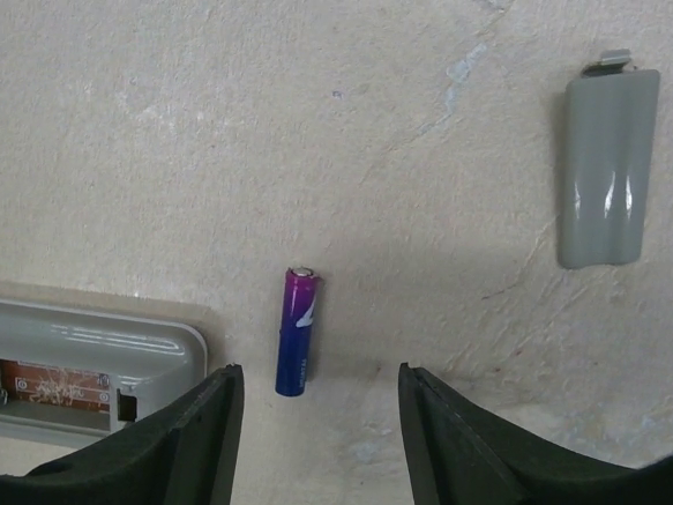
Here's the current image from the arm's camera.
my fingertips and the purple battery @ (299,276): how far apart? That's about 30 mm.
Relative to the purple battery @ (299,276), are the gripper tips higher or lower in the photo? In the photo, the gripper tips appear lower than the purple battery @ (299,276).
